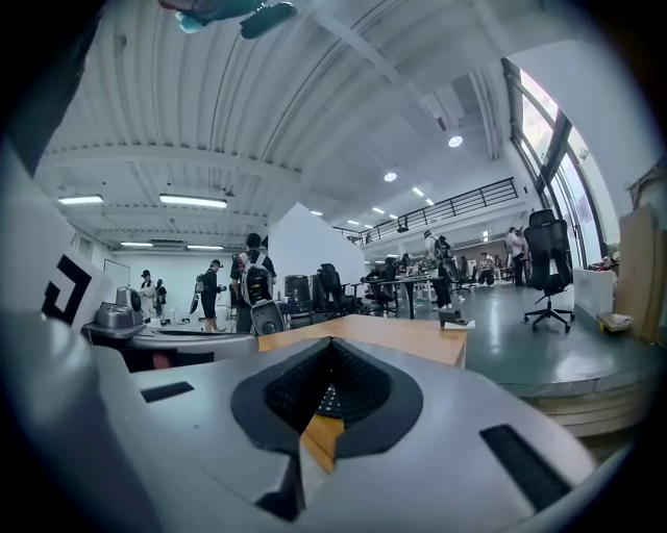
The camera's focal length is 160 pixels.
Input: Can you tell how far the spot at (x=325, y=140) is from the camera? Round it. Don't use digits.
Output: One hundred seventy-nine centimetres.
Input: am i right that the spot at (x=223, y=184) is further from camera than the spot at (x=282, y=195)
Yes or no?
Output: No.
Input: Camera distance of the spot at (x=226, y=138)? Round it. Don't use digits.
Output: One hundred forty-seven centimetres.
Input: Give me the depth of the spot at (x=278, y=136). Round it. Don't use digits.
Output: One hundred sixty-six centimetres.
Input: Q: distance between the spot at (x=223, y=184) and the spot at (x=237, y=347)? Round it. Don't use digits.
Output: Three hundred twenty-nine centimetres.
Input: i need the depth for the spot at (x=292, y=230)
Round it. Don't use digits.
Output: Three hundred ninety-six centimetres.
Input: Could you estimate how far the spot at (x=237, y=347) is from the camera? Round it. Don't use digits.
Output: Ten centimetres.
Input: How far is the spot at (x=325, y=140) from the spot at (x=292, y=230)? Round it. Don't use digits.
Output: Two hundred fifty centimetres.
